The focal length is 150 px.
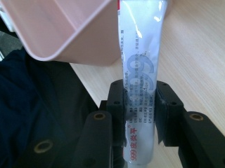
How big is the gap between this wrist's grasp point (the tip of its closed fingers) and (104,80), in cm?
15.8

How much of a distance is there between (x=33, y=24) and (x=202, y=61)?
0.731ft

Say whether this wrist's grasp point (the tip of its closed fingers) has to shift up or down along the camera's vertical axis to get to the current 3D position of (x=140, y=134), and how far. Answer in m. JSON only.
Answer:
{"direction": "down", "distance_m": 0.026}

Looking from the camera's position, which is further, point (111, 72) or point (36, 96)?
point (36, 96)

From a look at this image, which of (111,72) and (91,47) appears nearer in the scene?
(91,47)

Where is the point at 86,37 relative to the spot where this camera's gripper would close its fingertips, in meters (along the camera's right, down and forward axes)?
(-0.041, -0.048, 0.027)

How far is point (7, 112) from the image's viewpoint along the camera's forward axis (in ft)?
1.160

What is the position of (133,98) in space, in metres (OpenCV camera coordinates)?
(0.013, 0.009, 0.091)

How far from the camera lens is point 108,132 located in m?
0.061

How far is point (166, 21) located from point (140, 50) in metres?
0.174

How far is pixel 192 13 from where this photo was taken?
0.209 meters

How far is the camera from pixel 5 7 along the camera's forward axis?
6.33 inches

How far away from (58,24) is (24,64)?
19.5 centimetres

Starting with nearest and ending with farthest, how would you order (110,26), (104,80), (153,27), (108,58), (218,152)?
(218,152)
(153,27)
(110,26)
(108,58)
(104,80)

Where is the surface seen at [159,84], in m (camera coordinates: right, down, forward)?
(0.031, 0.000, 0.100)

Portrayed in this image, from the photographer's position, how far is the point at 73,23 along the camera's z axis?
279 millimetres

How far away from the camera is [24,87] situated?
360mm

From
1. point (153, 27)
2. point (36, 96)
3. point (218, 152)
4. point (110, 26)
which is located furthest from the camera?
point (36, 96)

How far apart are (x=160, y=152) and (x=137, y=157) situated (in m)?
0.156

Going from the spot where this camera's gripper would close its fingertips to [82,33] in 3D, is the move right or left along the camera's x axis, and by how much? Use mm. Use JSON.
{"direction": "left", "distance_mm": 43}

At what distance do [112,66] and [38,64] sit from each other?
228 mm

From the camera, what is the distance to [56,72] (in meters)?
0.377

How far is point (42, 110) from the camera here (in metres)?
0.352

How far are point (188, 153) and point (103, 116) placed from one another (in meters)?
0.041

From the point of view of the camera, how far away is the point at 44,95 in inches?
14.15

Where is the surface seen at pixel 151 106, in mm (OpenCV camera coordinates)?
(24, 13, 91)

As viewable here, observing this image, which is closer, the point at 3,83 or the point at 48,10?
the point at 48,10
